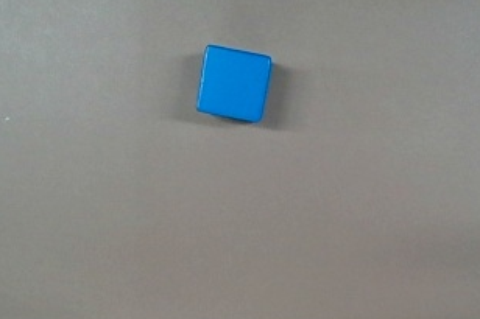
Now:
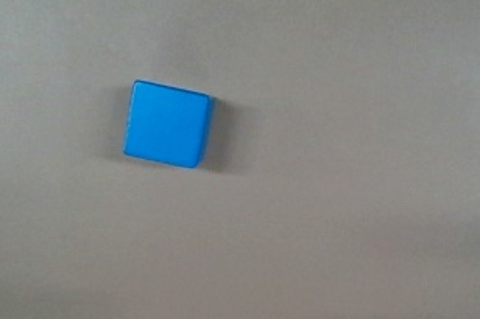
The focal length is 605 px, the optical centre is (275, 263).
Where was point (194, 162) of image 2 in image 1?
[258, 117]
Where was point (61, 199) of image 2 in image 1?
[135, 158]
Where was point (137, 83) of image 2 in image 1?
[209, 47]
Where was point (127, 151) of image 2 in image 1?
[199, 108]
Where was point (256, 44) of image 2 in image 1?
[308, 13]
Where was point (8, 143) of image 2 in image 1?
[89, 109]
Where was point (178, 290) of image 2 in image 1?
[240, 237]
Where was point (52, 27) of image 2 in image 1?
[128, 3]
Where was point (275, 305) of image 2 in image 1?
[326, 250]
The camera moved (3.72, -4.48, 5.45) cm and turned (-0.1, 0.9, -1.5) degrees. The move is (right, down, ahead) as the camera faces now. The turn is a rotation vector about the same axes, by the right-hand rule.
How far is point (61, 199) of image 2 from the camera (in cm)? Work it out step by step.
In image 1: (135, 158)
Lens distortion: small
Without the rotation = (135, 158) rotated by (0.1, -0.9, 1.5) degrees = (128, 153)
Parallax in x = 128 - 61 = 67 px
Pixels from centre = 128 - 275 = -147 px
Depth = (focal length * move right - pixels from centre * move ahead) / parallax = (605 * 3.72 - (-147) * 5.45) / 67 = (2250.6 - (-801.15)) / 67 = 3051.75 / 67 = 45.5 cm
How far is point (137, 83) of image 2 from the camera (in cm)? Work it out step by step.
In image 1: (209, 47)
Lens distortion: small
Without the rotation = (209, 47) rotated by (0.1, -0.9, 1.5) degrees = (205, 44)
Parallax in x = 205 - 137 = 68 px
Pixels from centre = 205 - 275 = -70 px
Depth = (focal length * move right - pixels from centre * move ahead) / parallax = (605 * 3.72 - (-70) * 5.45) / 68 = (2250.6 - (-381.5)) / 68 = 2632.1 / 68 = 38.7 cm
